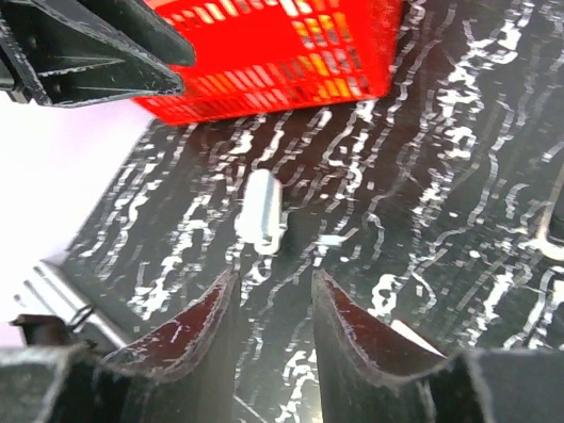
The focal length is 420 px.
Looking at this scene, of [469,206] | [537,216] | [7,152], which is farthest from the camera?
[7,152]

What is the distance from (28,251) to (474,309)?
72.0 centimetres

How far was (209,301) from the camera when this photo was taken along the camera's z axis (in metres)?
0.112

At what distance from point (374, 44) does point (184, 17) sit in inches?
8.23

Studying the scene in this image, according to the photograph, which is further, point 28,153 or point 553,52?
point 28,153

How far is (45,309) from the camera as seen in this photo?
2.238 ft

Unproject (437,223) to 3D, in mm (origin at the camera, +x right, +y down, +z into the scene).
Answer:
(166, 13, 445)

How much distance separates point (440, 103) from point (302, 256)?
248mm

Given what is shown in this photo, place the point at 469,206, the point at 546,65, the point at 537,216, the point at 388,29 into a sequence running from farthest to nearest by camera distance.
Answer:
the point at 388,29, the point at 546,65, the point at 469,206, the point at 537,216

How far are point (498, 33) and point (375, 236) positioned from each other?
0.293 m

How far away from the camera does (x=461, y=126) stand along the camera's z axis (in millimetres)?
481

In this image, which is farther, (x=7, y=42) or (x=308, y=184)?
(x=308, y=184)

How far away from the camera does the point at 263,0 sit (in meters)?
0.420

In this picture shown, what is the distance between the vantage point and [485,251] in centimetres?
40.9

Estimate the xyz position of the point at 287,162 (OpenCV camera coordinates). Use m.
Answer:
(0.007, -0.067, 0.578)

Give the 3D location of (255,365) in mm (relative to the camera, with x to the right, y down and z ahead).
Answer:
(-30, 176, 469)

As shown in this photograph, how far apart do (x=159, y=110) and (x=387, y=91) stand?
358 millimetres

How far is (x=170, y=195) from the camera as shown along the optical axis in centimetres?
66.2

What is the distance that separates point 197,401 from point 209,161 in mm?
600

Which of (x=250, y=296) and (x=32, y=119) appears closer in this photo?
(x=250, y=296)

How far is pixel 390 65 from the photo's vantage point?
1.799 feet

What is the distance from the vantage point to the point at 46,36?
0.223 meters

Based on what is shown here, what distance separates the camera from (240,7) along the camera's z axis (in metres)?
0.434
